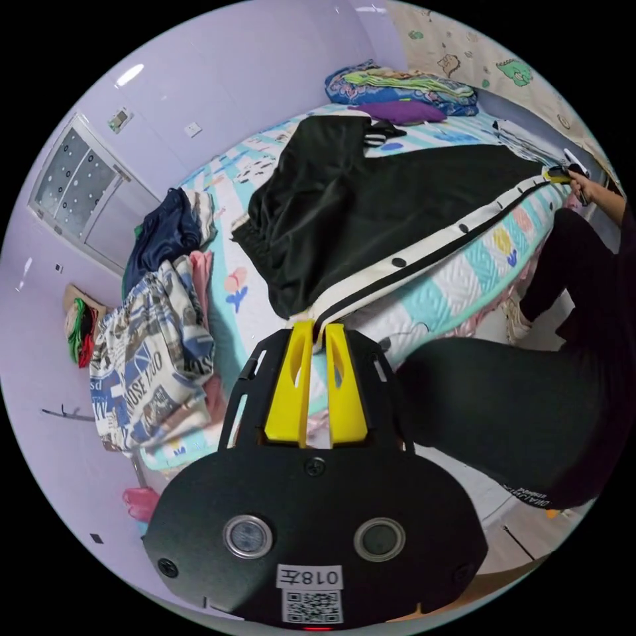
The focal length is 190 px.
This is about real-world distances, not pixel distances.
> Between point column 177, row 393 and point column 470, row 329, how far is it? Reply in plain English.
The straight-line distance between point column 470, row 329 and point column 177, row 393 is 0.504 m.
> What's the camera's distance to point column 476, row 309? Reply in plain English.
The distance from the camera to point column 476, row 309 is 0.270 m.
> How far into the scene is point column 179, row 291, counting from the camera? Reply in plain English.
From where the picture was taken, point column 179, row 291 is about 0.276 m away.
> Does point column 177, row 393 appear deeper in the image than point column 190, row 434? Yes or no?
no
